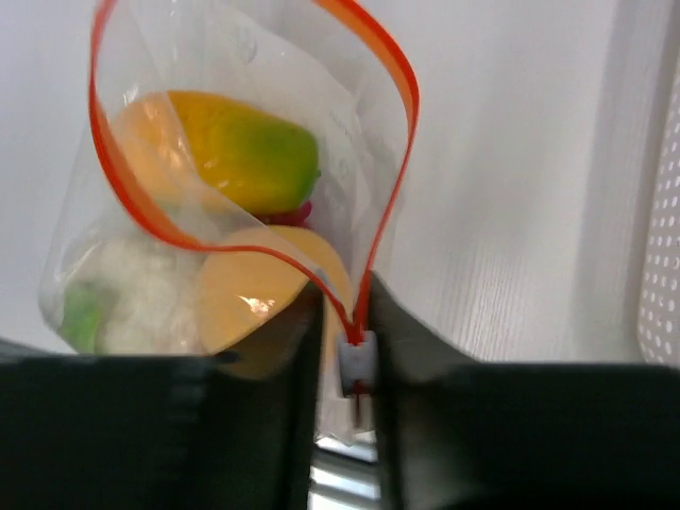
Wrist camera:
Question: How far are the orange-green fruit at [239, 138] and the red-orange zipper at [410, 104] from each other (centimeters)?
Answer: My estimate is 13.0 centimeters.

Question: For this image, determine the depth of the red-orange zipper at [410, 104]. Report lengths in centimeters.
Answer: Approximately 29.5 centimeters.

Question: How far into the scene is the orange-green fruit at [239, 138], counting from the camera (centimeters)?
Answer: I'd say 23.3 centimeters.

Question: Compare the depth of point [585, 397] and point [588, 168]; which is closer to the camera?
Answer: Looks like point [585, 397].

